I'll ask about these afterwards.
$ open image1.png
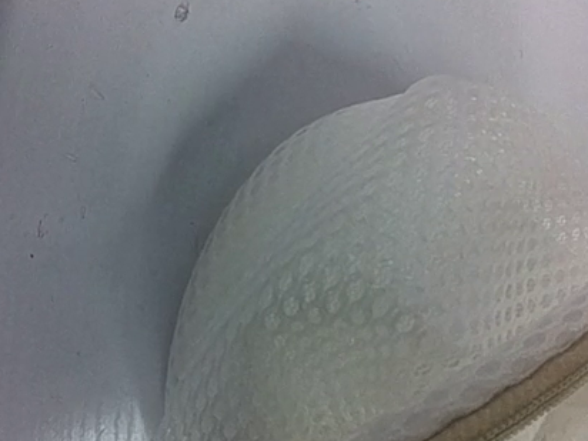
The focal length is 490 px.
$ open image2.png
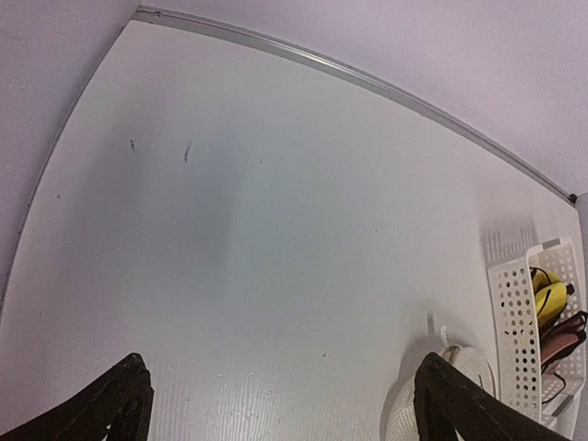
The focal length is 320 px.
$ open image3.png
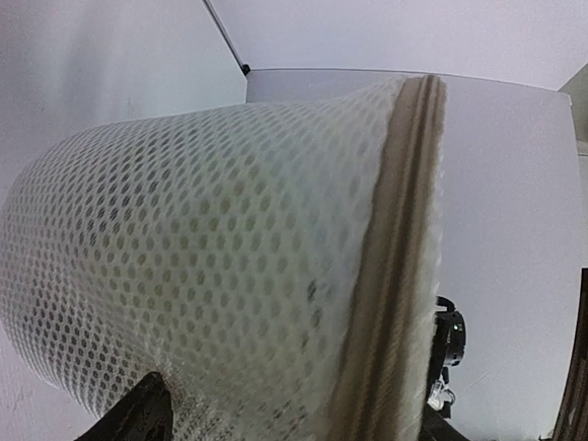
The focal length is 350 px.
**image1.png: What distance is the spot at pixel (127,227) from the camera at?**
around 11.8 cm

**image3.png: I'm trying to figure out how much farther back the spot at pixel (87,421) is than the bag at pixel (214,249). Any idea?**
around 19.2 cm

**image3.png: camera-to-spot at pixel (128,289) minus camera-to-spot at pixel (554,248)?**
around -67.2 cm

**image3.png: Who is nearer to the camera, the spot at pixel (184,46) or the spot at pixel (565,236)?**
the spot at pixel (184,46)

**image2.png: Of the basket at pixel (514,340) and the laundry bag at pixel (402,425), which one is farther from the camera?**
the basket

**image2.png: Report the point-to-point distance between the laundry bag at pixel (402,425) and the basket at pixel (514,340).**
around 23.3 cm

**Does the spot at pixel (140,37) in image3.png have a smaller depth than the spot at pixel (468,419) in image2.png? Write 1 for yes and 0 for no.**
0

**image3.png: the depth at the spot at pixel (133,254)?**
around 8.4 cm

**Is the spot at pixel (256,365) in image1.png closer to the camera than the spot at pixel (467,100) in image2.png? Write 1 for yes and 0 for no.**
1

